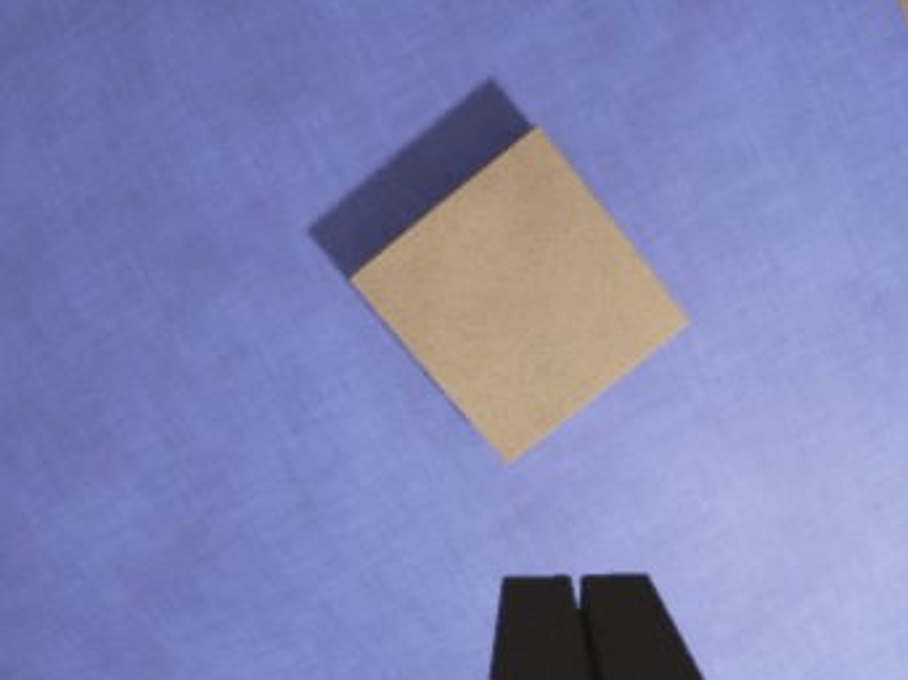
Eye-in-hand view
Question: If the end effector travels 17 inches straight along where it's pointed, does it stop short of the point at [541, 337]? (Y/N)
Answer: N.

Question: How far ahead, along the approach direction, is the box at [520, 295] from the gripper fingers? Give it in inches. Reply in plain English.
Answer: It's 11.5 inches.

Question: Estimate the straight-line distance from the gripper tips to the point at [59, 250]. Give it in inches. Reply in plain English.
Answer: approx 15.2 inches

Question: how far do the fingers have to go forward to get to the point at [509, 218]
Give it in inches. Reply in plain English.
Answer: 11.5 inches ahead.

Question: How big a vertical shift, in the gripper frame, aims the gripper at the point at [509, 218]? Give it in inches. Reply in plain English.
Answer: About 0.8 inches up.

